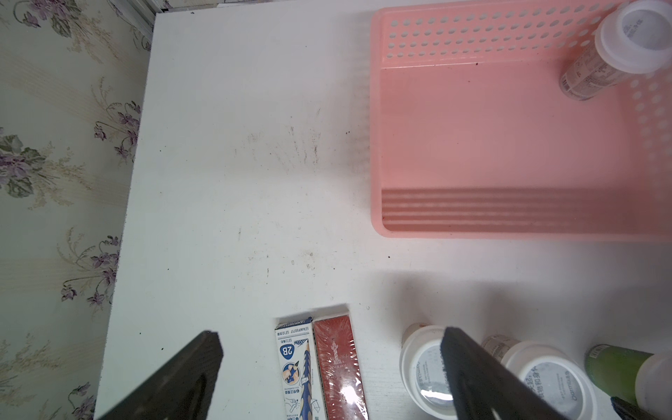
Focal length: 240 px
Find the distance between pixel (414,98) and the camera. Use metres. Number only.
0.341
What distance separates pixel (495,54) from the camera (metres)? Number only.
0.323
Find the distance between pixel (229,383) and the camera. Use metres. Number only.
0.305
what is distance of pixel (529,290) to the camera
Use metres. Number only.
0.283
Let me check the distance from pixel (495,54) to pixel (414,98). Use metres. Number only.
0.118
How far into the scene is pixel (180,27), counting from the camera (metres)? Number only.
0.413
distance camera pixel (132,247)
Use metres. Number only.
0.353
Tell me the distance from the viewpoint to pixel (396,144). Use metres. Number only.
0.332
